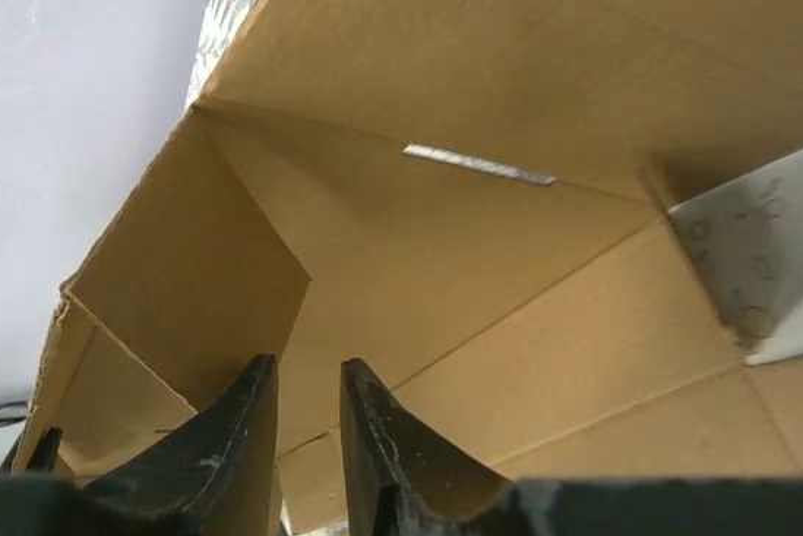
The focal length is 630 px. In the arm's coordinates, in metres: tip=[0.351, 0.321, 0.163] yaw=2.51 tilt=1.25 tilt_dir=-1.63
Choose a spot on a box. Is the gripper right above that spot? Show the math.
Box: pixel (626, 62)
Going straight down, the gripper lands at: (675, 346)
Offset right in the image ~ 0.042 m, ignoring height (the point only appears left of the landing spot because of the viewpoint)
Offset up in the image ~ 0.072 m
Image right, in the arm's axes = (cos(yaw), sin(yaw)) = (cos(2.51), sin(2.51)) = (-0.807, 0.590)
Image up, in the arm's axes = (-sin(yaw), cos(yaw)) = (-0.590, -0.807)
Move = offset right * image right + offset up * image up = 0.042 * (-0.807, 0.590) + 0.072 * (-0.590, -0.807) = (-0.076, -0.033) m
New position = tip + move = (0.351, 0.321) + (-0.076, -0.033) = (0.275, 0.288) m
Distance to move = sqrt((-0.076)**2 + (-0.033)**2) = 0.083 m
Lined up (within 0.02 m)? 0.083 >= 0.02, so no
